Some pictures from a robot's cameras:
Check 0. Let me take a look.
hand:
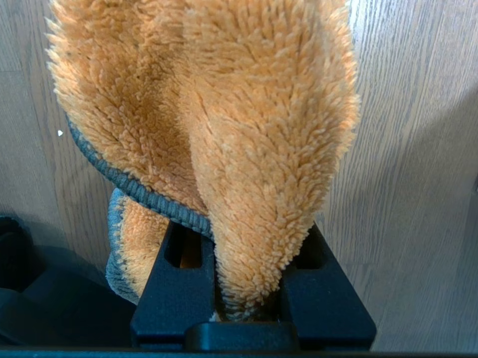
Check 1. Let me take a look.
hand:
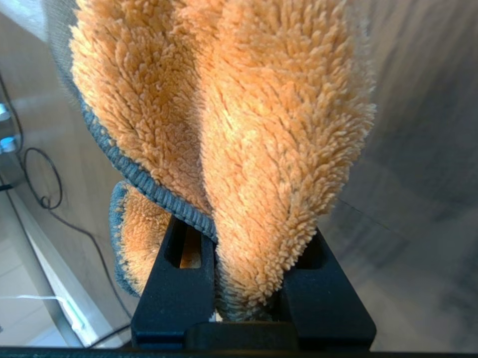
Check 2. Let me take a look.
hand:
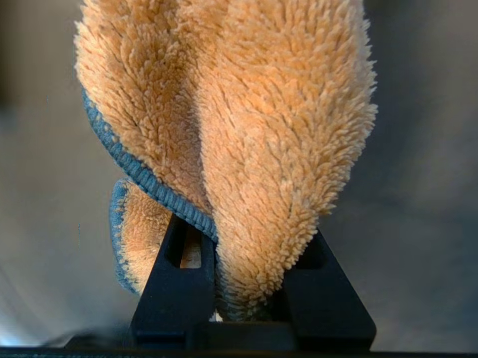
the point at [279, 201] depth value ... 7.0 centimeters
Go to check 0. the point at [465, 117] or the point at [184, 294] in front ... the point at [184, 294]
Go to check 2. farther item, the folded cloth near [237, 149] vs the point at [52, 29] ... the point at [52, 29]
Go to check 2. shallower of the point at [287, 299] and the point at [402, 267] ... the point at [287, 299]
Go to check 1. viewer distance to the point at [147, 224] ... 10.2 centimeters
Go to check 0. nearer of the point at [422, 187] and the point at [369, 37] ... the point at [369, 37]
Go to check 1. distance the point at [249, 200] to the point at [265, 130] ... 1.6 centimeters
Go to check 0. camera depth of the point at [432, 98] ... 42.0 centimeters
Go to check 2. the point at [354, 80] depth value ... 6.6 centimeters
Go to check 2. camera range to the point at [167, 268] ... 7.9 centimeters
